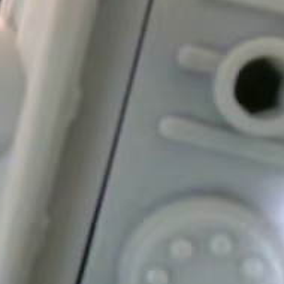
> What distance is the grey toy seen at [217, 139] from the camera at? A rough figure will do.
The distance between the lens and the grey toy seen at [217, 139] is 6 centimeters.
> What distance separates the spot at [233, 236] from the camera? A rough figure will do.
The camera depth at the spot at [233, 236] is 6 centimeters.
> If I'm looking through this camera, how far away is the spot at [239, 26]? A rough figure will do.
Along the camera's viewing axis, the spot at [239, 26] is 6 centimeters out.
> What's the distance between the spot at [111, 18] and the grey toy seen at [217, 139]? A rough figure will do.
The actual distance between the spot at [111, 18] and the grey toy seen at [217, 139] is close to 2 centimeters.
